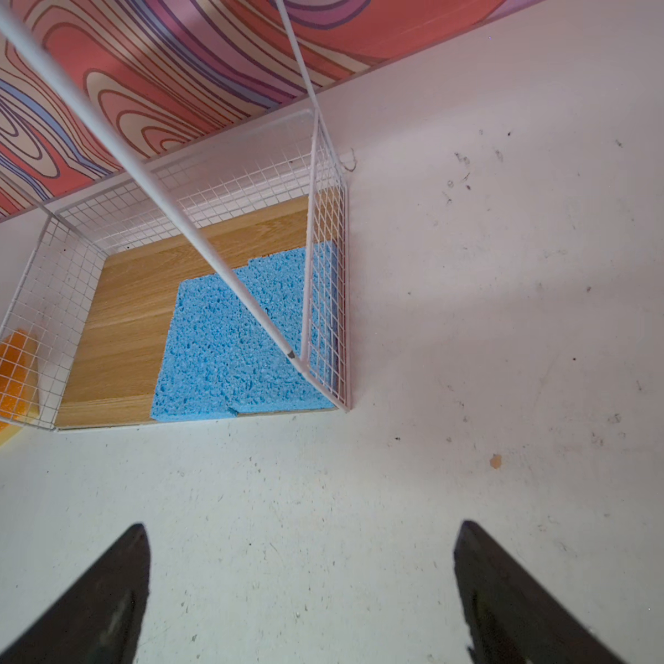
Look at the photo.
Prompt: Stitching this image onto the left end of a panorama, would the orange sponge @ (20, 404) sit nearer the stitch line than the far edge?
Response: No

Prompt: To back away from the bottom board @ (113, 379), should the gripper move toward the left or right side of the image?
Response: Right

Prompt: For the shortest reach from an image edge to the bottom board @ (113, 379), should the arm enter from the left or right edge?
Response: Left

Prompt: Pushing the orange sponge @ (20, 404) rightward: does that bring it nearer the image centre?
Response: Yes

